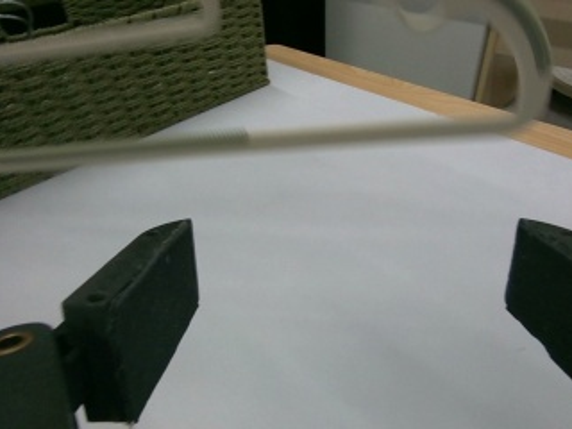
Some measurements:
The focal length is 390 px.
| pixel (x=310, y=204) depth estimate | 33.0 cm |
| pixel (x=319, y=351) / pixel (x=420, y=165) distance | 20.9 cm |
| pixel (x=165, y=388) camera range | 22.4 cm |
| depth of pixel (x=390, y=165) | 36.1 cm |
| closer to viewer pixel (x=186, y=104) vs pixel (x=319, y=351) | pixel (x=319, y=351) |
